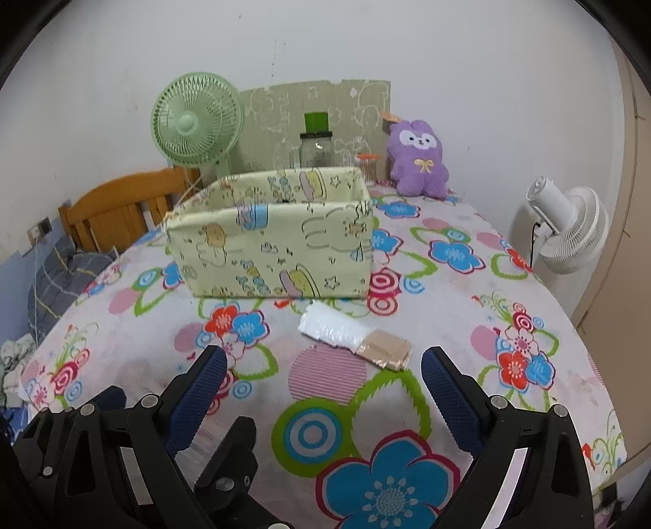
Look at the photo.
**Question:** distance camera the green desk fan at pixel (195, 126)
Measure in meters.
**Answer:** 0.377

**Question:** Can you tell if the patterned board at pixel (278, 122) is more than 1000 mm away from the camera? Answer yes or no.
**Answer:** no

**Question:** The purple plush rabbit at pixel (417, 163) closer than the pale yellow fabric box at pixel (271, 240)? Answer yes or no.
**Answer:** no

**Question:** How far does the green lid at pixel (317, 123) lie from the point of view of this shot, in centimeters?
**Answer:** 45.2

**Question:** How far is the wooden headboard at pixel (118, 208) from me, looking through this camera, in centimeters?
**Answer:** 69.4

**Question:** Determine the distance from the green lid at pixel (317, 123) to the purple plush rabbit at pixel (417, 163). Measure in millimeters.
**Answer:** 232

